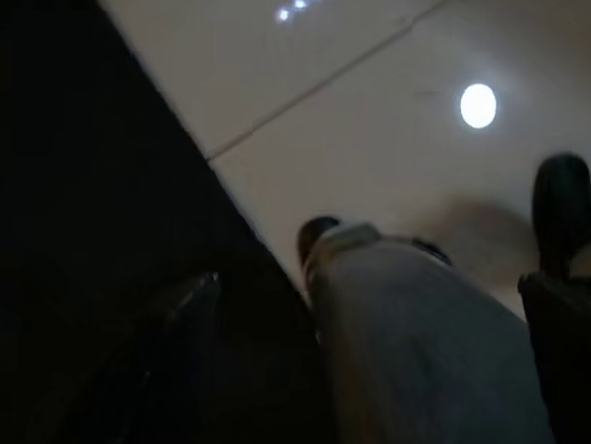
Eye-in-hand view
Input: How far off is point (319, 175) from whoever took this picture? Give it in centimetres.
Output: 61.9
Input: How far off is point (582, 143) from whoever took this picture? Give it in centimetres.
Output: 60.0
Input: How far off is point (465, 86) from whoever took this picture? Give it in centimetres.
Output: 60.5
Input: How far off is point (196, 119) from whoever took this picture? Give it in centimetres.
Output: 61.6
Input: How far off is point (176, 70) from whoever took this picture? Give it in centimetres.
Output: 61.3
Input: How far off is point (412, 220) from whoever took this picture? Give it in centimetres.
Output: 61.8
